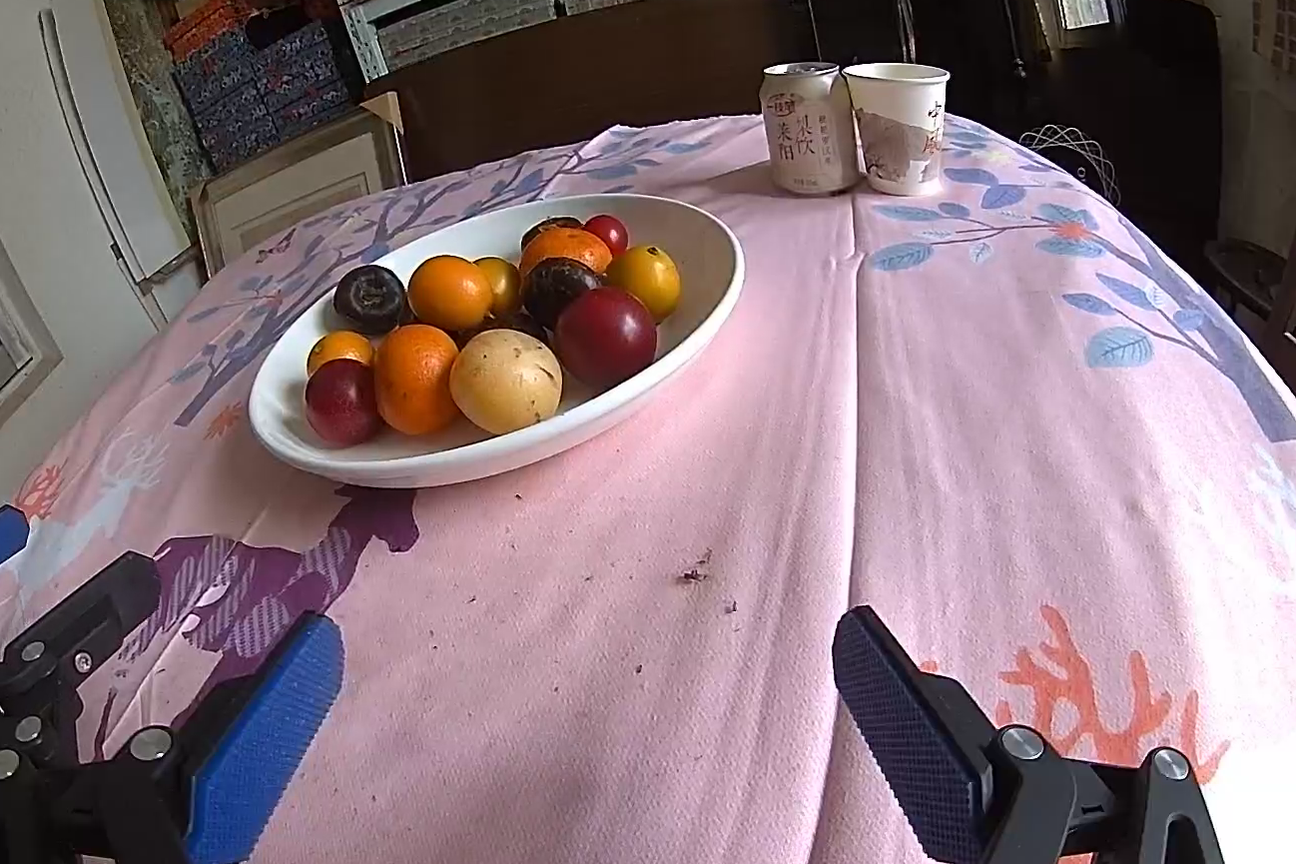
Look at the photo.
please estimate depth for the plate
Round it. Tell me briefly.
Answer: Estimated at 31 cm.
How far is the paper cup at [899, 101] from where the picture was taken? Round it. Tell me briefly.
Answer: I'd estimate 30 cm.
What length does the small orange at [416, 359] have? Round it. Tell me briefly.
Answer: I'd put the small orange at [416, 359] at 4 cm.
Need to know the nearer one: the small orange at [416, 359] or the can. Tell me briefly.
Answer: The small orange is closest.
